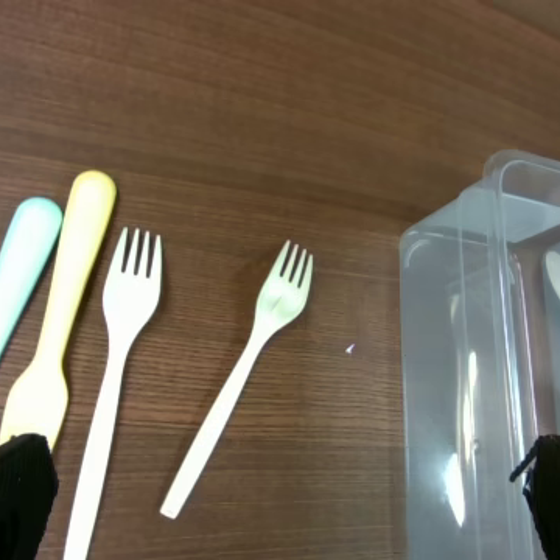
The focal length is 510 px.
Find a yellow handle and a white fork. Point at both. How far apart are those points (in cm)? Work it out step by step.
Yellow handle: at (92, 195), depth ≈ 26.3 cm
White fork: at (282, 301), depth ≈ 28.7 cm
Offset in the image plane ≈ 11.3 cm
Depth offset = 28.7 - 26.3 = 2.4 cm
Total distance = sqrt(offset in the image plane^2 + depth offset^2) = sqrt(11.3^2 + 2.4^2) = 11.6 cm
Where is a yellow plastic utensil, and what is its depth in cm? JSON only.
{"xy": [39, 397], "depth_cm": 23.3}
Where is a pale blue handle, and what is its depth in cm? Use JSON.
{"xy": [33, 232], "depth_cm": 24.8}
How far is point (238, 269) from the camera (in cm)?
29.6
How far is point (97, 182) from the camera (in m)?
0.266
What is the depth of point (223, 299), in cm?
28.7
